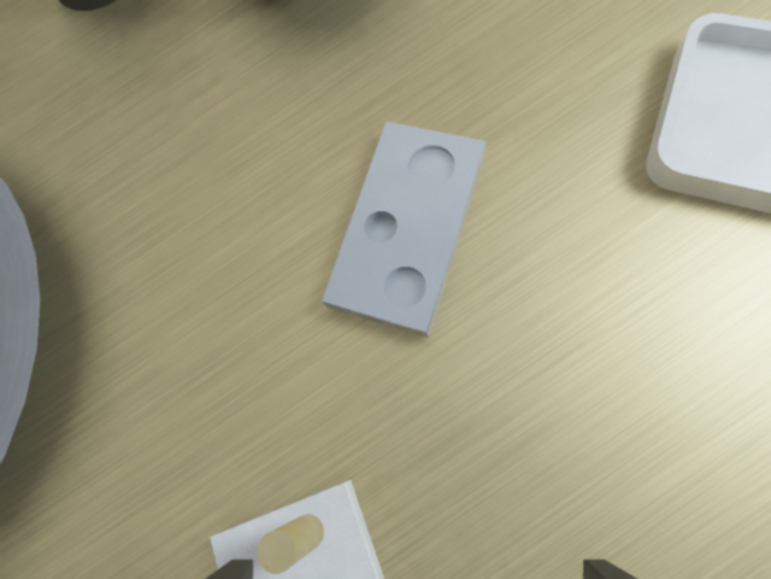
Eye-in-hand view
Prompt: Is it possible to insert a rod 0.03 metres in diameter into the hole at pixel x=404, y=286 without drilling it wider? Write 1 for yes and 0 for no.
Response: 0

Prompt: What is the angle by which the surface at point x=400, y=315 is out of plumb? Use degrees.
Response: 90

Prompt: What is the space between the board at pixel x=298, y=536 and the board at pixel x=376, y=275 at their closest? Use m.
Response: 0.07

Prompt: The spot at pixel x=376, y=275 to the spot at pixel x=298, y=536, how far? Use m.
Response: 0.10

